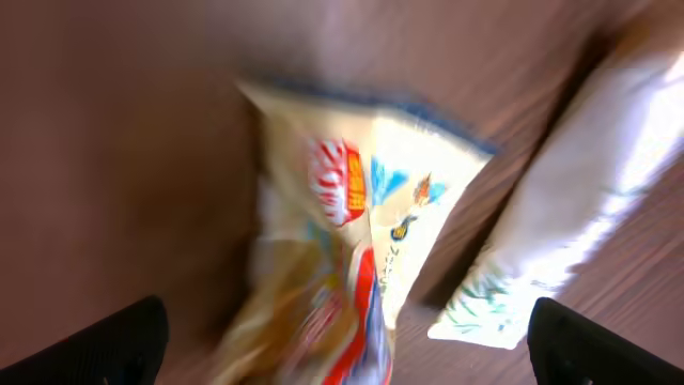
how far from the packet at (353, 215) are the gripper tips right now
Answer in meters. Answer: 0.059 m.
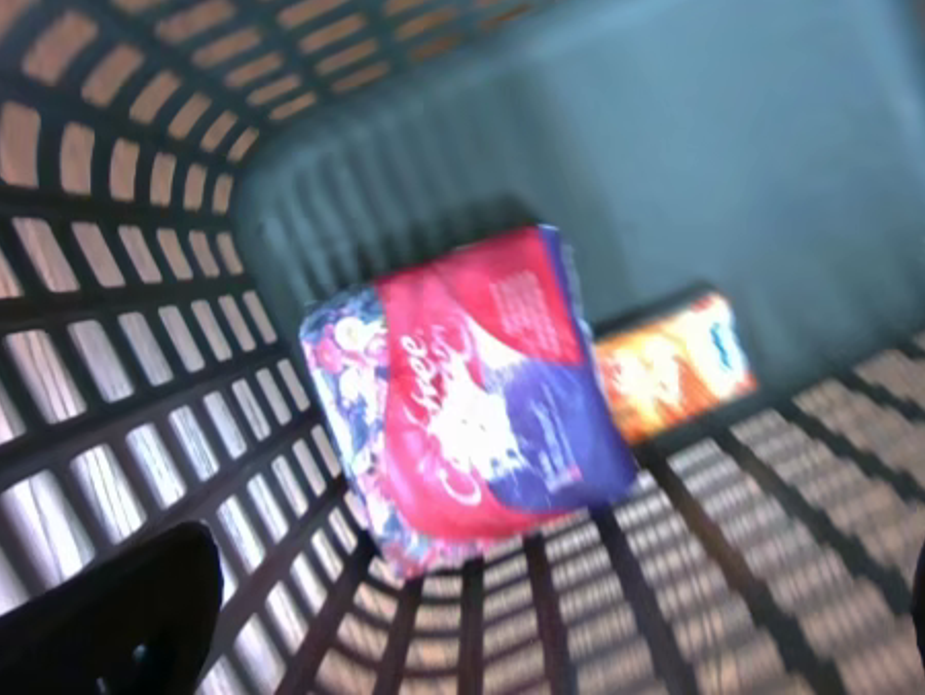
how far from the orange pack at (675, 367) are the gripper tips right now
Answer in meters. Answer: 0.245 m.
